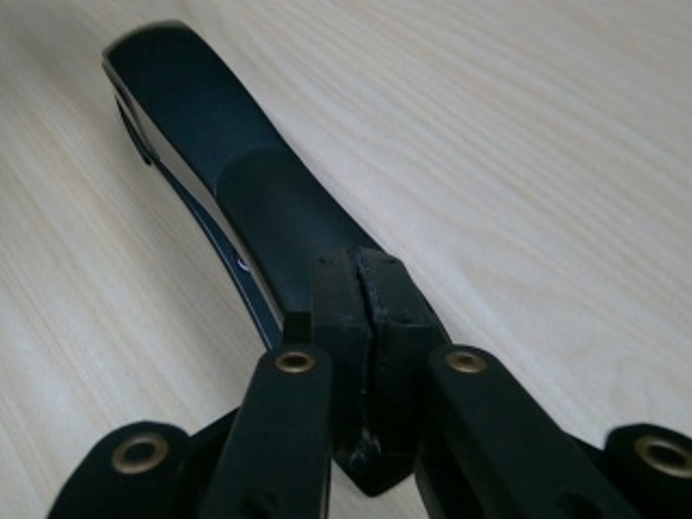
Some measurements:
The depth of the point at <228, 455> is 0.05 m.
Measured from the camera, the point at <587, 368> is 0.20 m away.
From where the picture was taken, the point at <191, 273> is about 0.22 m away.
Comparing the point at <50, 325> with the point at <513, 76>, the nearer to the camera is the point at <50, 325>.
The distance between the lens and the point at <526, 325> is 0.21 m.
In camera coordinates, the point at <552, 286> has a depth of 0.22 m.
